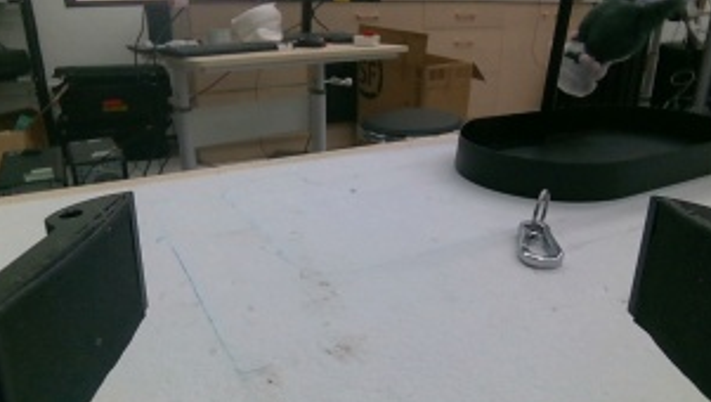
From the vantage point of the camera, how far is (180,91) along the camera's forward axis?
180.8cm

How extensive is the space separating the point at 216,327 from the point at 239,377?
0.123 ft

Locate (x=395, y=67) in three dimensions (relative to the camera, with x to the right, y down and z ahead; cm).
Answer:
(18.2, -61.6, 235.3)

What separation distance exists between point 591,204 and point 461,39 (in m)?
2.644

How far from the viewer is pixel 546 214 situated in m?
0.359

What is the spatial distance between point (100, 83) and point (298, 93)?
0.991 metres

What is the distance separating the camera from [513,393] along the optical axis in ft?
0.644

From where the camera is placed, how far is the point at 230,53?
62.23 inches

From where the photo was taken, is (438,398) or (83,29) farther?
(83,29)

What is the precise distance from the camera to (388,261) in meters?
0.294

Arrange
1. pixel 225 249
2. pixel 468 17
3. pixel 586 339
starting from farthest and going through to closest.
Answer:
1. pixel 468 17
2. pixel 225 249
3. pixel 586 339

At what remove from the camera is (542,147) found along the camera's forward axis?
0.512 m

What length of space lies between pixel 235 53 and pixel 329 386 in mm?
1536

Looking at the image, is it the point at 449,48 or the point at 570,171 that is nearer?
the point at 570,171

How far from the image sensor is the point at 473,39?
2859 millimetres

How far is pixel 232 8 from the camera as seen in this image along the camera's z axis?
192.6 centimetres

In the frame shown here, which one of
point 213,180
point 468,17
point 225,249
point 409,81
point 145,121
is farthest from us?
point 468,17

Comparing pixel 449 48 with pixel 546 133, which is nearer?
pixel 546 133

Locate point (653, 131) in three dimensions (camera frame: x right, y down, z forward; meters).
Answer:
(0.325, -0.077, 0.569)

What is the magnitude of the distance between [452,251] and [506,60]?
9.680 ft

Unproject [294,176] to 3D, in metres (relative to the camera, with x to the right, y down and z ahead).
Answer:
(-0.053, -0.021, 0.434)

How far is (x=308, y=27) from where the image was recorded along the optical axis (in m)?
2.088

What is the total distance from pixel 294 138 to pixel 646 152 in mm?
1937
